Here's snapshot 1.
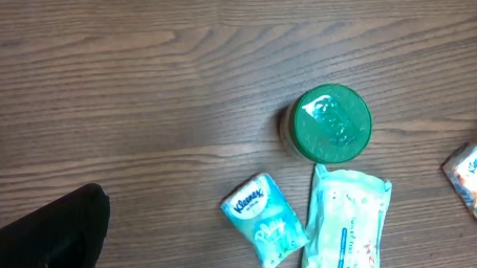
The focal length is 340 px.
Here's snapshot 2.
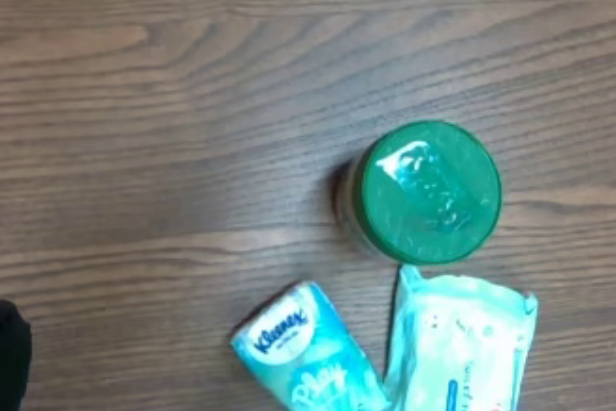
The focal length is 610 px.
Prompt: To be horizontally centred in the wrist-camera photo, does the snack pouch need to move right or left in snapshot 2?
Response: Left.

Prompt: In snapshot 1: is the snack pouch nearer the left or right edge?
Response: Right.

